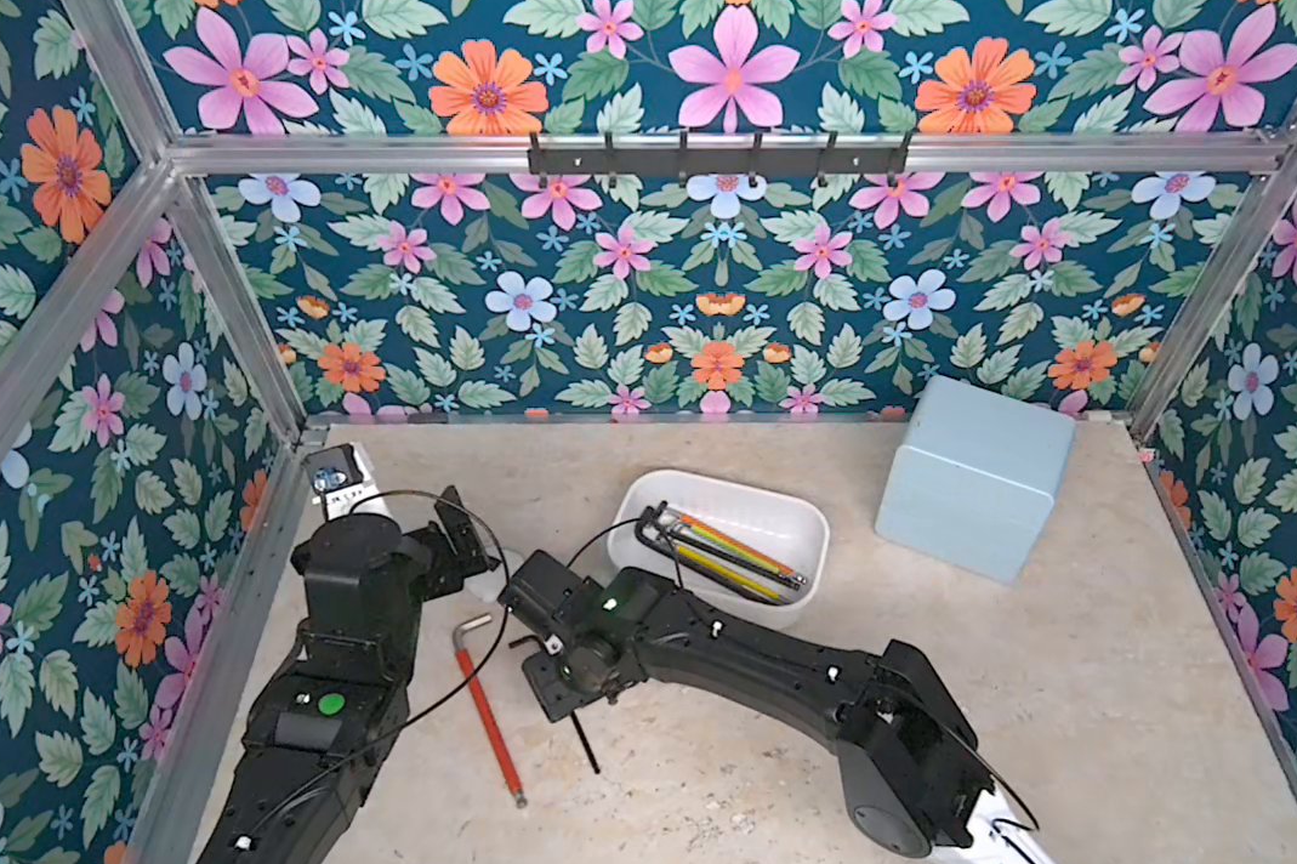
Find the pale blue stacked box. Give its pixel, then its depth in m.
(979, 479), 0.949 m
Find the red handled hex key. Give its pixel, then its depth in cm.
(462, 657), 99.4 cm
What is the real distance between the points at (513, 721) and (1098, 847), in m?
0.600
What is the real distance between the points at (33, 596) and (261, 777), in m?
0.445
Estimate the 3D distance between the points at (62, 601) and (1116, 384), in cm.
127.8
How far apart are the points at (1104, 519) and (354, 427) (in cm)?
100.3
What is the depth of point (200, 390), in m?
1.061
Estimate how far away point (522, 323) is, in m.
1.145
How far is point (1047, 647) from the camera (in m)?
1.019
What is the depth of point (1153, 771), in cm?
91.6
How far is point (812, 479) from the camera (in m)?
1.160
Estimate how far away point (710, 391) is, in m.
1.237
